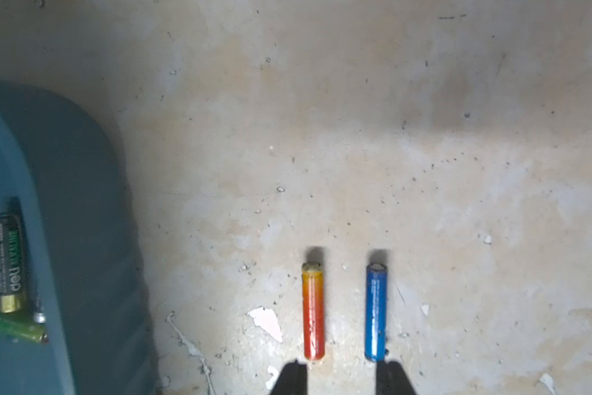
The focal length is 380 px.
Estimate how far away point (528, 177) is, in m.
0.17
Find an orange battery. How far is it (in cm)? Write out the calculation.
Pixel: (311, 269)
Edges: (312, 262), (314, 360)
Apparent size = √((314 - 312)² + (360 - 262)²) = 98 px
Physical size ≈ 4.4 cm
Depth = focal length · physical size / apparent size = 380 · 4.4 / 98 = 17.1 cm
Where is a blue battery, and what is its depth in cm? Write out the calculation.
Pixel: (375, 271)
Edges: (374, 360), (377, 263)
Apparent size = √((377 - 374)² + (360 - 263)²) = 97 px
Physical size ≈ 4.3 cm
Depth = focal length · physical size / apparent size = 380 · 4.3 / 97 = 16.8 cm
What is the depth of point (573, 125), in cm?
17.1
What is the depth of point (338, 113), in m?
0.17
